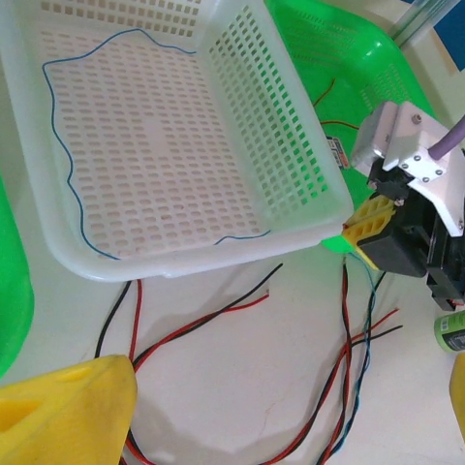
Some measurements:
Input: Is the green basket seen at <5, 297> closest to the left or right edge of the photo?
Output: Left
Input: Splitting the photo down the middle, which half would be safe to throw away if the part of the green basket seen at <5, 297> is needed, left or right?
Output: Right
